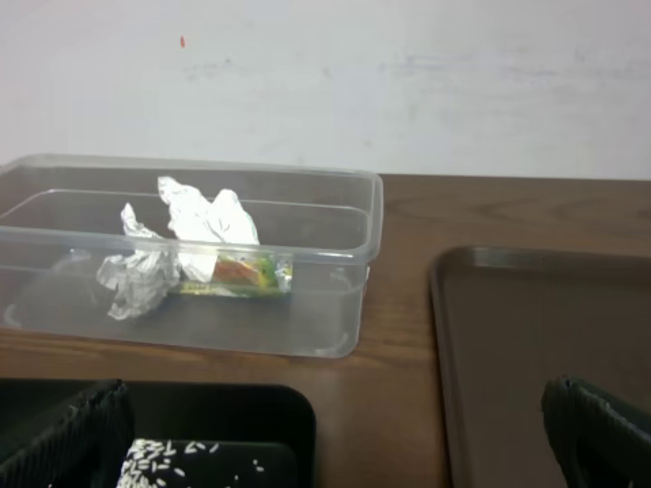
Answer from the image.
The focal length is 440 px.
gap between jaw tips and the brown serving tray at <646, 325>? Measure in cm. Just the number. 36.9
